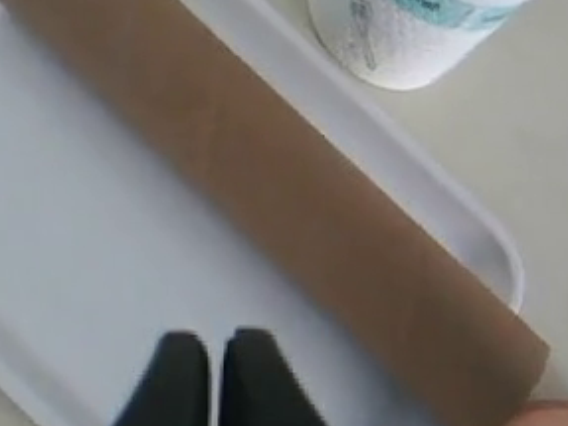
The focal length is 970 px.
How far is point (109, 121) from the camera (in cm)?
39.9
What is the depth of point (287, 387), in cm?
9.9
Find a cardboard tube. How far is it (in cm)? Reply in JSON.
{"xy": [293, 193], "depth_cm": 36.8}
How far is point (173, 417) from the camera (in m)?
0.094
